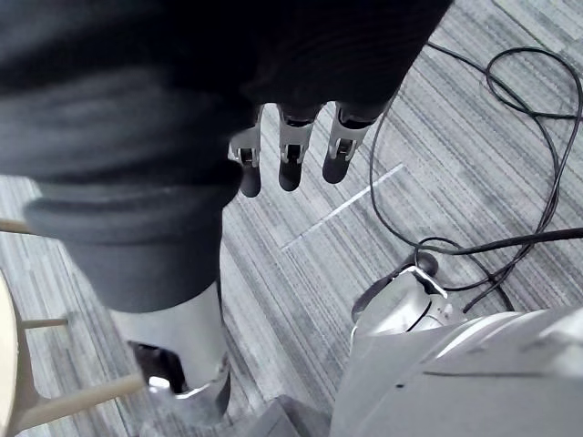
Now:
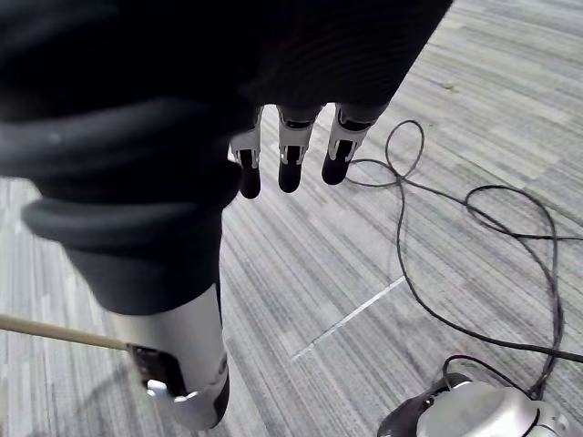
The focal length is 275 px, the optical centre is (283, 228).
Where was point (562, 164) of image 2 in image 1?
out of view
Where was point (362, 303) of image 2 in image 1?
[352, 196]
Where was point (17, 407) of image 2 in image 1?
[49, 293]
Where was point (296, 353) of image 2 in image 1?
[285, 245]
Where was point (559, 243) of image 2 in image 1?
[580, 124]
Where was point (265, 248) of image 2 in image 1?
hidden
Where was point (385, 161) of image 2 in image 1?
hidden
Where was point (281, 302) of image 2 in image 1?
[269, 197]
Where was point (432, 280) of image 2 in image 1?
[428, 169]
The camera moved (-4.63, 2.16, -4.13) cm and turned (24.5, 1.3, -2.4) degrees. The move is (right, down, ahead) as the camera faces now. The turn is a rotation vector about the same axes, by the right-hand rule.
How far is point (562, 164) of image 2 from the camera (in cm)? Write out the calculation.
Same point in image 1: out of view, so can't triangulate
Estimated depth ≈ 60.6 cm
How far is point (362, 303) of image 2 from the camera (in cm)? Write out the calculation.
Same point in image 1: (352, 196)
Lens distortion: small
Corrected for the turn = (352, 196) rotated by (-24.5, -1.3, 2.4) degrees = (347, 319)
Shift in y = 319 - 303 = 16 px
Pixels from centre = 319 - 228 = 91 px
Depth = (focal length × move down - pixels from centre × move ahead) / shift = (275 × 2.16 - 91 × (-4.13)) / 16 = (594 - (-375.83)) / 16 = 969.83 / 16 = 60.6 cm
